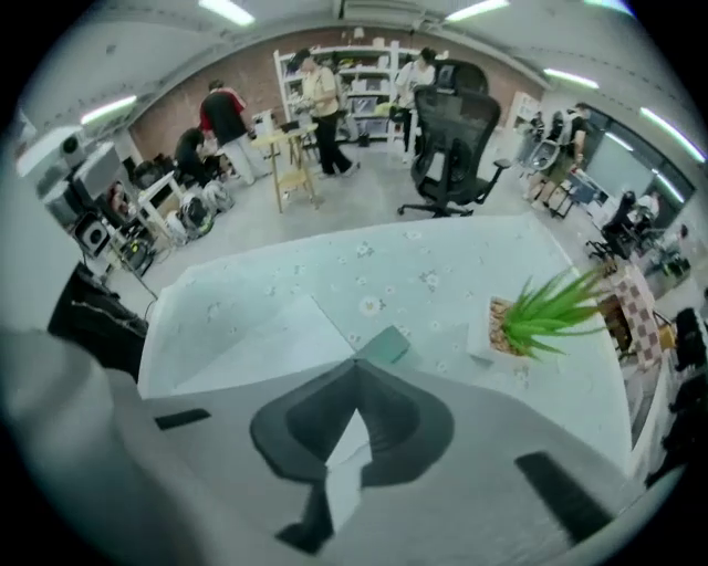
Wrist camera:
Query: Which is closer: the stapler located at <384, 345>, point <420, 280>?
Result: stapler located at <384, 345>
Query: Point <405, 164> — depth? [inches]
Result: 88.0
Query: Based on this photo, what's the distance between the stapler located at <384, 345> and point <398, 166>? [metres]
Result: 2.752
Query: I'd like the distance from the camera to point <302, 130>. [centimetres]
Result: 102.9
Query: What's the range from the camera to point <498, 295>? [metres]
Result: 0.172
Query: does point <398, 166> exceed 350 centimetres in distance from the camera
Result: nope
